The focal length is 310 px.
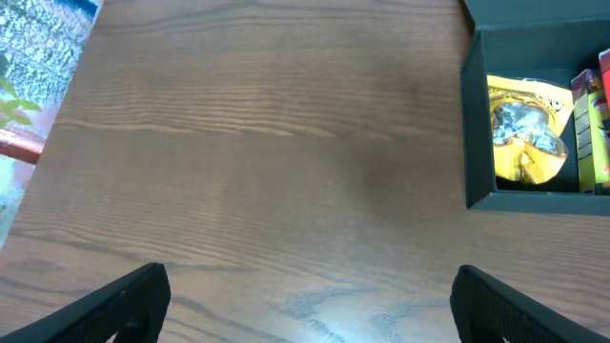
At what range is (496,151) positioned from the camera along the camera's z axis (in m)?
0.31

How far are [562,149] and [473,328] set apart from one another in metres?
0.30

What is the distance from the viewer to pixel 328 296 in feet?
1.16

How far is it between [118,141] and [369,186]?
1.335 feet

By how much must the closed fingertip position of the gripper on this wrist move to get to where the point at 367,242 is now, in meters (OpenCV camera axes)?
(0.071, 0.049, 0.267)

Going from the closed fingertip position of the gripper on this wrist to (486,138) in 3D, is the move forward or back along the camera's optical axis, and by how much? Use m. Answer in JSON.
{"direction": "forward", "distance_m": 0.200}

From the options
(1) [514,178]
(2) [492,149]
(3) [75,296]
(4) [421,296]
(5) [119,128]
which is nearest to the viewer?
(2) [492,149]

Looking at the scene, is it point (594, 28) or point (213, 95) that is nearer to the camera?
point (594, 28)

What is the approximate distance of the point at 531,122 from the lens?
31.0 cm

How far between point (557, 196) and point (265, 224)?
0.31 metres

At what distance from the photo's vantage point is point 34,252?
18.60 inches

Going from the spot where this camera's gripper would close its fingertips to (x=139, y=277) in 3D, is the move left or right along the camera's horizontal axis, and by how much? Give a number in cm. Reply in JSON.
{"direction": "left", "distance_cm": 4.4}

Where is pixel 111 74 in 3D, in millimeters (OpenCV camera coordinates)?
(-352, -174, 552)

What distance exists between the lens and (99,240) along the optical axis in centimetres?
45.1

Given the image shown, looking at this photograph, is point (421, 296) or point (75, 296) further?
point (75, 296)

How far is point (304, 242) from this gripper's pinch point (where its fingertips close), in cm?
28.9

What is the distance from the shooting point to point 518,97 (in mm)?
335

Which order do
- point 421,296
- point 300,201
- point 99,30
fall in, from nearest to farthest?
point 421,296
point 300,201
point 99,30

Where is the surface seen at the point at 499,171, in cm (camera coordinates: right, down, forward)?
(19.4, 0.0, 31.1)

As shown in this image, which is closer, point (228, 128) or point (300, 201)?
point (300, 201)

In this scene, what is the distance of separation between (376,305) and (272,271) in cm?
12.7

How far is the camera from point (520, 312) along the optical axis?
0.07m

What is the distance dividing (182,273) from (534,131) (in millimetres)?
439

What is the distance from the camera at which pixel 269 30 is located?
49.6 centimetres

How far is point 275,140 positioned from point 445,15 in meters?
0.30

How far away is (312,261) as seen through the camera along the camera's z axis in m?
0.37

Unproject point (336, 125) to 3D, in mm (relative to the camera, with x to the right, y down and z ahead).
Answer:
(39, -62, 417)
